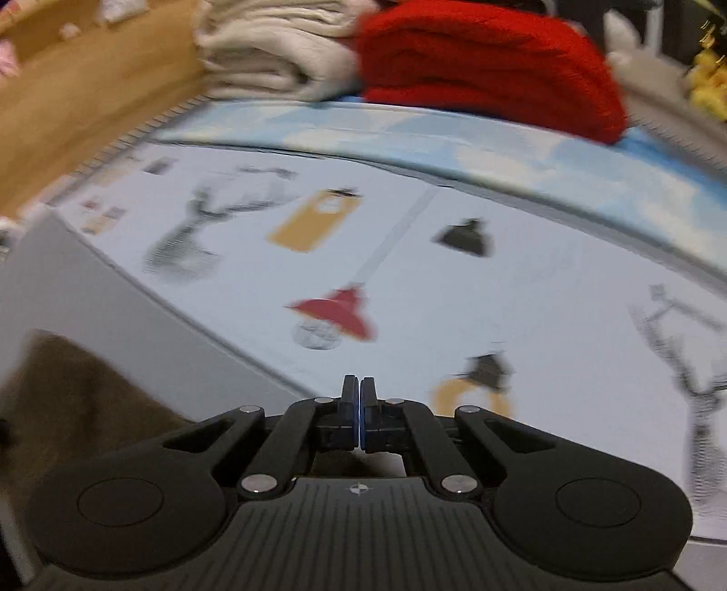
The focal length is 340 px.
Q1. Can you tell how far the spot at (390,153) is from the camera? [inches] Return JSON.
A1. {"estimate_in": 18.4}

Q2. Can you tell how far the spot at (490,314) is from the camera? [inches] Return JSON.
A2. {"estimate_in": 10.8}

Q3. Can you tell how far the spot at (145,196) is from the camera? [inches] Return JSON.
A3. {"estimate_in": 19.1}

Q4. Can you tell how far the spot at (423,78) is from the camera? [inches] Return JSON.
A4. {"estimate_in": 22.6}

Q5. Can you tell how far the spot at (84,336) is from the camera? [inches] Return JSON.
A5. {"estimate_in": 11.4}

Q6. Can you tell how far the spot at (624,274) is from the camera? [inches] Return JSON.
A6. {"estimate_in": 11.5}

